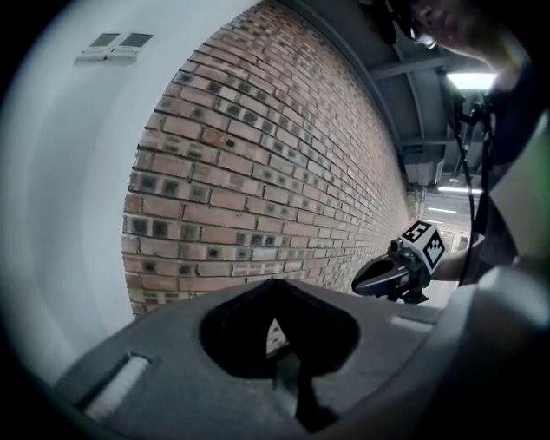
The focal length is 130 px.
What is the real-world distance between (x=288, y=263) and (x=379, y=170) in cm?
144.7

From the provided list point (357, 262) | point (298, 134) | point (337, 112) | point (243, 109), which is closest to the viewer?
point (243, 109)

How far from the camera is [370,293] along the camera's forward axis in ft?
0.596

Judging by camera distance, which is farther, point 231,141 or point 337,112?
point 337,112

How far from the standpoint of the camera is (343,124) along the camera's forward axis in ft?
2.274

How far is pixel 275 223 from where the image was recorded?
523 mm

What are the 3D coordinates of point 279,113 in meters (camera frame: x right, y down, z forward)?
(0.020, -0.438, 0.447)

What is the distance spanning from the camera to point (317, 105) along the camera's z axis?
0.549 m

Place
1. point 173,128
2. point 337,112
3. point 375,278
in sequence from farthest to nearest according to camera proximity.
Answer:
point 337,112
point 173,128
point 375,278

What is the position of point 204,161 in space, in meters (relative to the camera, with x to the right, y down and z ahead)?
(-0.214, -0.175, 0.348)

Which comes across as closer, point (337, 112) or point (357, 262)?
point (337, 112)

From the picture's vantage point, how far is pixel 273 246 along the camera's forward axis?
536mm

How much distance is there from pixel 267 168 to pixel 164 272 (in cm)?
50.0

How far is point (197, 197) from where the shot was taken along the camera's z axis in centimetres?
35.5

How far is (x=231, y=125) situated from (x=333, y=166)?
574mm

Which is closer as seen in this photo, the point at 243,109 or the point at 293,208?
the point at 243,109

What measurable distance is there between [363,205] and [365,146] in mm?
524

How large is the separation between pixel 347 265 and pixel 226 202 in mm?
1057

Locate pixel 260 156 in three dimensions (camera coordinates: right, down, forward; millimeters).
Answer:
(-52, -228, 442)

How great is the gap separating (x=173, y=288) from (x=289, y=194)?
55.4cm

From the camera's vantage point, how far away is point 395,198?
6.076 ft

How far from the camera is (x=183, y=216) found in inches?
13.43

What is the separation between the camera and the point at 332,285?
0.906 meters
